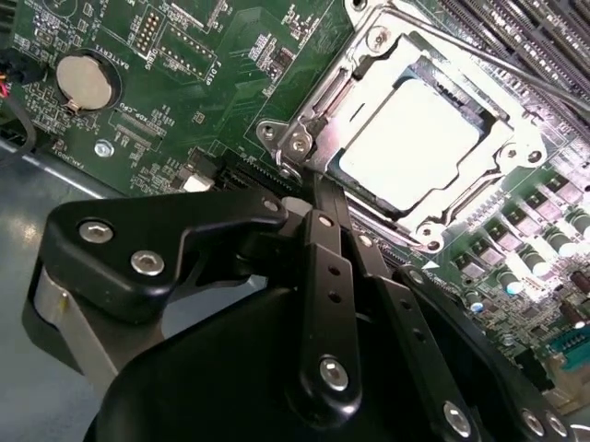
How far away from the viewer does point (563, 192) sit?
Along the camera's viewing axis, point (563, 192) is 15.0cm out.
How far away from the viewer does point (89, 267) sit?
Along the camera's viewing axis, point (89, 267) is 6.6cm out.
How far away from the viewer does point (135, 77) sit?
Along the camera's viewing axis, point (135, 77) is 13.8cm out.
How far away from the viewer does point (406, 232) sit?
Along the camera's viewing axis, point (406, 232) is 16.4cm out.
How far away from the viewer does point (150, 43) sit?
Along the camera's viewing axis, point (150, 43) is 13.1cm out.
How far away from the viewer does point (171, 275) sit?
Along the camera's viewing axis, point (171, 275) is 7.2cm out.
